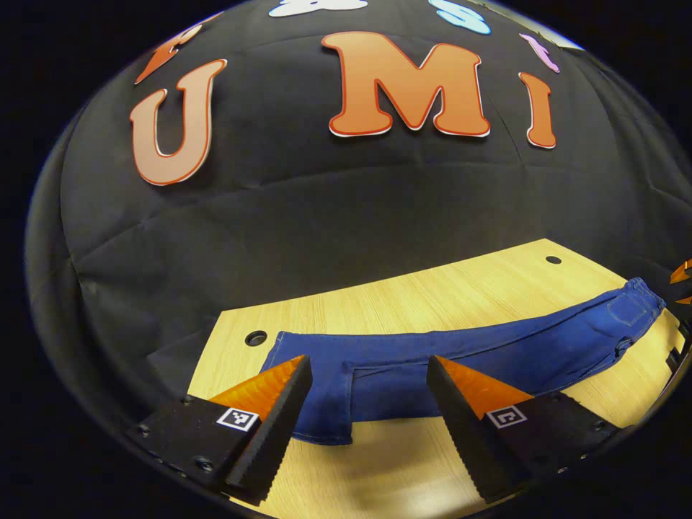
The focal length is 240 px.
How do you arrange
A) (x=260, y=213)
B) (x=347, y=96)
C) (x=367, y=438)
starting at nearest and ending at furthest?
(x=367, y=438)
(x=347, y=96)
(x=260, y=213)

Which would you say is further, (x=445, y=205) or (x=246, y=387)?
(x=445, y=205)

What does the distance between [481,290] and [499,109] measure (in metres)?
0.51

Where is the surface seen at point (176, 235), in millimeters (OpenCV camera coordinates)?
(-420, -69, 456)

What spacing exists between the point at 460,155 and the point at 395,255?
332mm

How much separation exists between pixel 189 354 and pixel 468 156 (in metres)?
1.02

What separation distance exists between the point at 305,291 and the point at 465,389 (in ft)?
1.82

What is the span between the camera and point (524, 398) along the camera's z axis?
6.3cm

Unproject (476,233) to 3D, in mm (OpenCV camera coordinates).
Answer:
(366, -87, 574)

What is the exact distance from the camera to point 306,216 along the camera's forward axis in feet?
1.62

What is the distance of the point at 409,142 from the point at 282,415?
1.683ft

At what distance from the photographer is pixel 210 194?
0.43 meters

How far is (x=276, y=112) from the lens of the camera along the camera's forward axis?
349mm

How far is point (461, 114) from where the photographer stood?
35.9 cm

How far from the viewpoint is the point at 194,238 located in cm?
47.5

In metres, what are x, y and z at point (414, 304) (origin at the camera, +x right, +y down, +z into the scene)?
(0.152, 0.114, 0.488)

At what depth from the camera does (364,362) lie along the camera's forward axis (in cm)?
34.1

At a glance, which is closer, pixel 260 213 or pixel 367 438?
pixel 367 438

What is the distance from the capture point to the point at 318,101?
34.1cm

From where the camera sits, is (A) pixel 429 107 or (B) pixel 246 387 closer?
(B) pixel 246 387

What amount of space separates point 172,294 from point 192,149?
0.43m

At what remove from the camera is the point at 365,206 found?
1.627 ft

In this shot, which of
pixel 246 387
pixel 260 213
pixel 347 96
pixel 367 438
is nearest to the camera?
pixel 246 387
